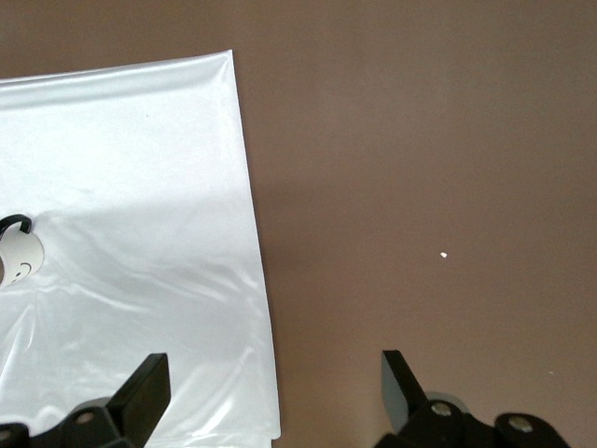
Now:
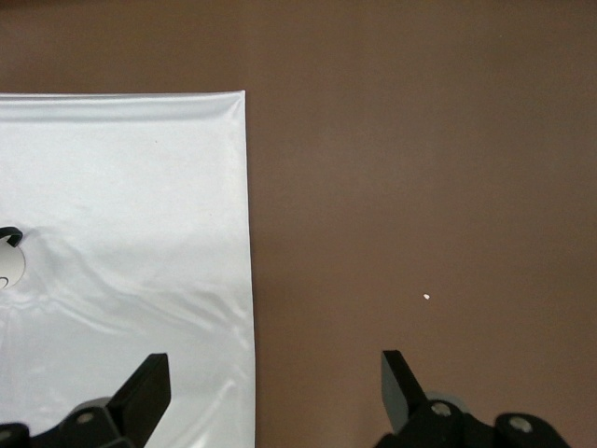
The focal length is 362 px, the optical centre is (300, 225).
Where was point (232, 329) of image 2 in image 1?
[246, 299]
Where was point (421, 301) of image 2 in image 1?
[438, 259]
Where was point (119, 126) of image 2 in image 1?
[108, 103]
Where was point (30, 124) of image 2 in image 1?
[21, 110]
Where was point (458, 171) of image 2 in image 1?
[474, 116]
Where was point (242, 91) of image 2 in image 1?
[229, 51]
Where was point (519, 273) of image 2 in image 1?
[546, 224]
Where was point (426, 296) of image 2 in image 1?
[443, 254]
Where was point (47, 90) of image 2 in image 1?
[30, 72]
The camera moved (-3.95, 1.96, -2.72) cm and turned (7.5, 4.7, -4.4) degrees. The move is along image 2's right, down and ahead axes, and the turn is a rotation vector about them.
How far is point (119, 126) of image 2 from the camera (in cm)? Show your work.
Match in image 1: (108, 103)
Lens distortion: small
Corrected for the turn = (108, 103) rotated by (-7.5, -4.7, 4.4) degrees = (85, 134)
Shift in x = 85 - 119 = -34 px
Pixels from centre = 85 - 300 = -215 px
Depth = (focal length * move right - pixels from centre * move ahead) / shift = (362 * (-3.95) - (-215) * (-2.72)) / (-34) = (-1429.9 - 584.8) / (-34) = -2014.7 / (-34) = 59.3 cm
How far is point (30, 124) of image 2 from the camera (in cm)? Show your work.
Match in image 1: (21, 110)
Lens distortion: small
Corrected for the turn = (21, 110) rotated by (-7.5, -4.7, 4.4) degrees = (-9, 132)
Shift in x = -9 - 30 = -39 px
Pixels from centre = -9 - 300 = -309 px
Depth = (focal length * move right - pixels from centre * move ahead) / shift = (362 * (-3.95) - (-309) * (-2.72)) / (-39) = (-1429.9 - 840.48) / (-39) = -2270.38 / (-39) = 58.2 cm
